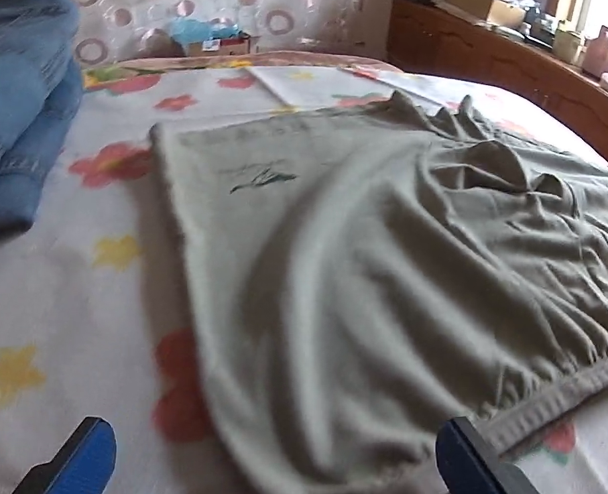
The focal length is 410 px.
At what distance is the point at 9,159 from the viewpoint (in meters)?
0.183

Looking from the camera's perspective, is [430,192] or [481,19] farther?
[481,19]

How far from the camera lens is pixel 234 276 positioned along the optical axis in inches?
6.74

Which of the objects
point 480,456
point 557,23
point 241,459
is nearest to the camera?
point 480,456

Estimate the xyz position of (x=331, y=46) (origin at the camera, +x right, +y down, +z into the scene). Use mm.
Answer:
(164, -1108, 2091)

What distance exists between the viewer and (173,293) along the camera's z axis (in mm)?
162

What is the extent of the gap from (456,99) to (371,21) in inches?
78.77

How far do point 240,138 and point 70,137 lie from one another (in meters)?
0.128

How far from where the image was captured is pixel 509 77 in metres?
1.492

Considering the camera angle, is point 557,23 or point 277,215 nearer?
point 277,215

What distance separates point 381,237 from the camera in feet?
0.668

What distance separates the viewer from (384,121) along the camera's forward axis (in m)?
0.318

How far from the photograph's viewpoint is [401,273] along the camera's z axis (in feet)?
0.601

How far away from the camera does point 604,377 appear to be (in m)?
0.145

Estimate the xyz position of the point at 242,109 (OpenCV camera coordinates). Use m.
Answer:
(-0.046, -0.109, 0.312)

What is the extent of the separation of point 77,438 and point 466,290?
0.163m

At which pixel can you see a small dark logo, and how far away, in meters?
(264, 177), 0.234 meters

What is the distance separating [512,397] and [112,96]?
1.214ft
